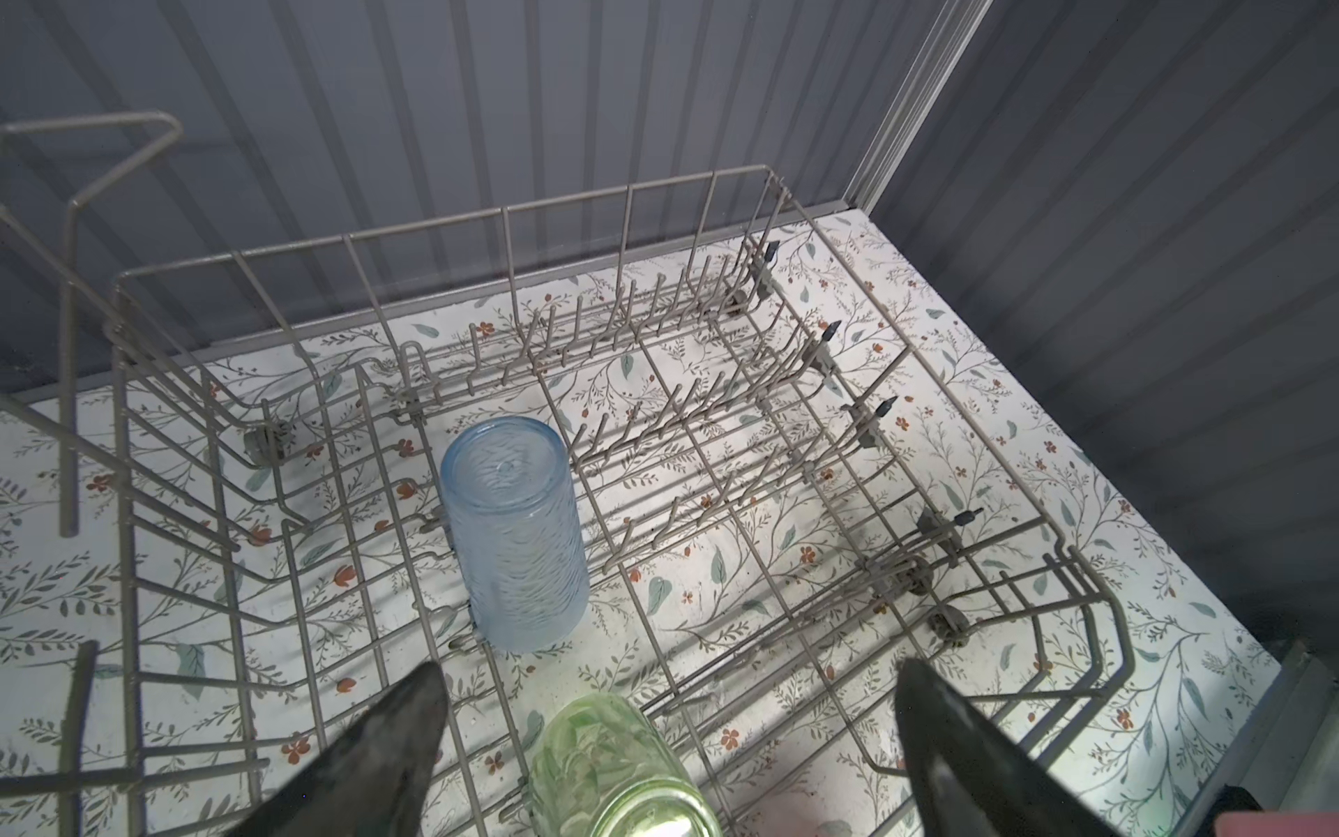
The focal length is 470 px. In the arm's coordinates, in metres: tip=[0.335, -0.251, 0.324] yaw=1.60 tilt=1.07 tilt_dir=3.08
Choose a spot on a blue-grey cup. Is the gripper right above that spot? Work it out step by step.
Blue-grey cup: pixel (515, 536)
Where the gripper would land: (607, 733)
Gap right in the picture ≈ -0.056 m
Gap up in the picture ≈ 0.080 m
Picture right, in the arm's axes = (cos(yaw), sin(yaw)) = (cos(1.60), sin(1.60)) = (-0.029, 1.000)
Picture up, in the arm's axes = (-sin(yaw), cos(yaw)) = (-1.000, -0.029)
Move = gap right × picture right + gap up × picture up = -0.056 × (-0.029, 1.000) + 0.080 × (-1.000, -0.029) = (-0.078, -0.058) m
New position = tip + move = (0.335, -0.251) + (-0.078, -0.058) = (0.257, -0.309) m
Length of the move = √((-0.078)² + (-0.058)²) = 0.097 m
Lined up (within 0.02 m)? 0.097 ≥ 0.02, so no
